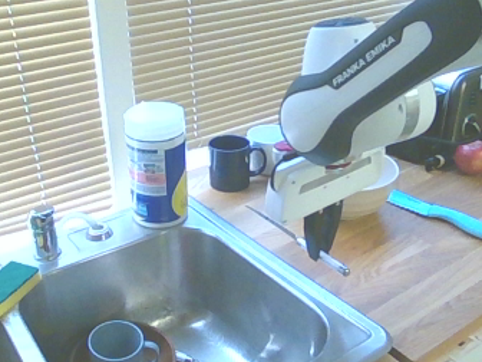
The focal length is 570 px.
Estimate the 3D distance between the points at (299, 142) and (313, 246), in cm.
27.7
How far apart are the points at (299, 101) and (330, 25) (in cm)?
13.9
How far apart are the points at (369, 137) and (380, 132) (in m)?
0.01
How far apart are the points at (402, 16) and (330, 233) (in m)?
0.42
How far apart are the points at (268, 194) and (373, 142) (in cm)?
17.7
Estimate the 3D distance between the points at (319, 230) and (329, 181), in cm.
8.2
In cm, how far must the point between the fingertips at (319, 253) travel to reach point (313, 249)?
2.0
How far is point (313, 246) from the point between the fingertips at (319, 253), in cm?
2.5
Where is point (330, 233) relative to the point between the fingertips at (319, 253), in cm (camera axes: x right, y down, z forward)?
1.1, -3.3, -2.2
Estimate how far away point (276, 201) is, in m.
0.74
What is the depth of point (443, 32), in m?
0.46
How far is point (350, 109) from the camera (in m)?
0.55
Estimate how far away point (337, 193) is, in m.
0.79
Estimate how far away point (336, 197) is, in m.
0.79
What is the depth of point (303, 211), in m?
0.76
